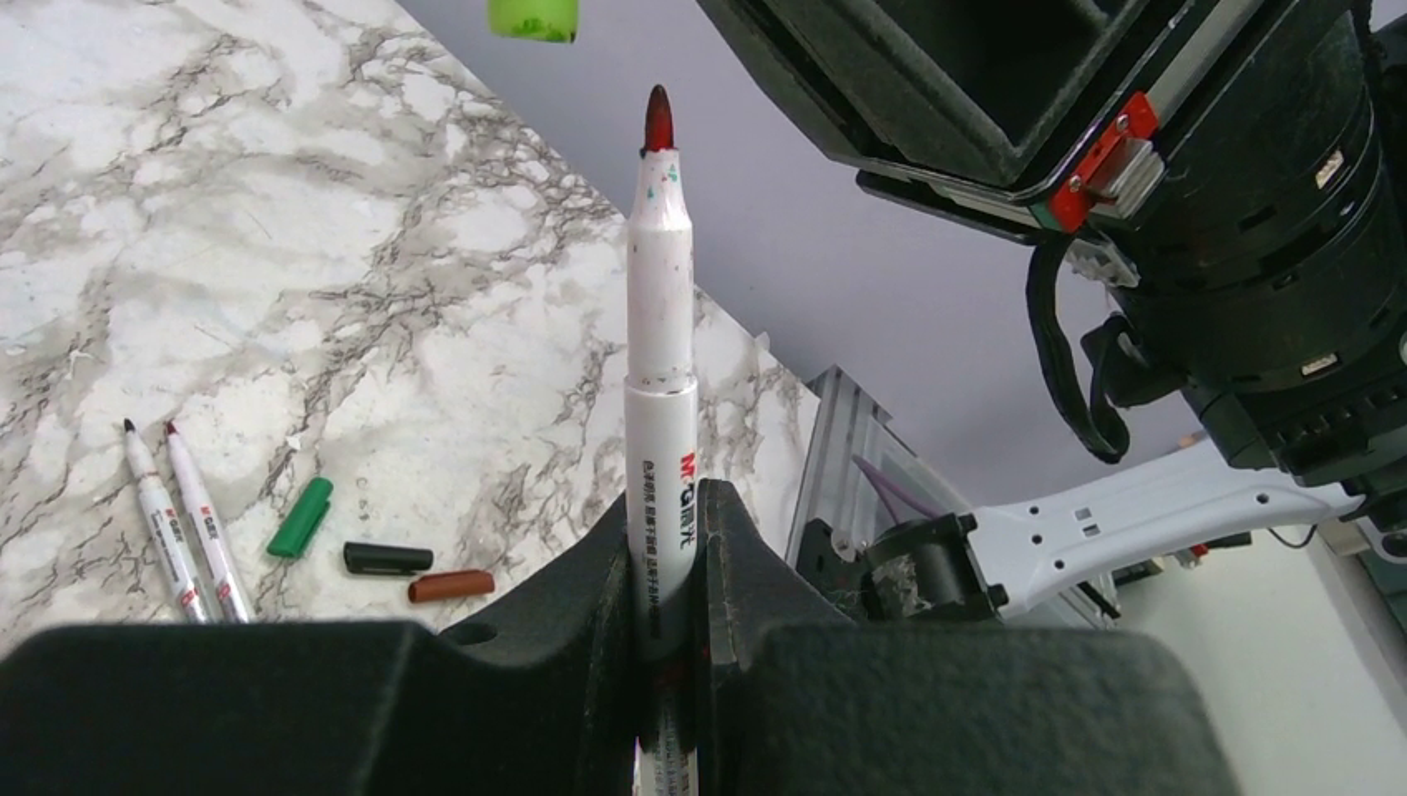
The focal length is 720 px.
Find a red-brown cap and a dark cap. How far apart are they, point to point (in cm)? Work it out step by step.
Red-brown cap: at (448, 584), depth ≈ 36.2 cm
Dark cap: at (385, 559), depth ≈ 34.6 cm
Gap across the image ≈ 2.9 cm
Depth gap = 36.2 − 34.6 = 1.6 cm
Distance = √(gap across the image² + depth gap²) = √(2.9² + 1.6²) = 3.3 cm
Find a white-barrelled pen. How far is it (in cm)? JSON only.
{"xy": [661, 317], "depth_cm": 9.1}
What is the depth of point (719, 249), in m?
0.706
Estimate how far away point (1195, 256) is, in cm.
14.5
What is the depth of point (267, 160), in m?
0.426
